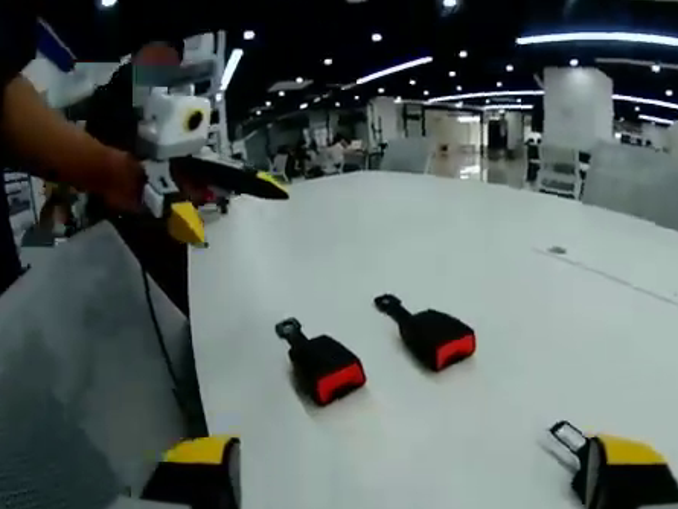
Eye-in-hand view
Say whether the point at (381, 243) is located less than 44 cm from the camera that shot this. no
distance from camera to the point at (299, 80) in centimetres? Around 528.8 cm.
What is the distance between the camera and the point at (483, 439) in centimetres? The point at (483, 439) sits about 20.2 cm away.
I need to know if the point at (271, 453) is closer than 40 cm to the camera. yes
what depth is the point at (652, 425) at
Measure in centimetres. It's roughly 14.6 cm from the lens.
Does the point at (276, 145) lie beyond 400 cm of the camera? yes
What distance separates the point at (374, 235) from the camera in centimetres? I'd say 84.9 cm.
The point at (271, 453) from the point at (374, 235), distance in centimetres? That's roughly 67.7 cm.
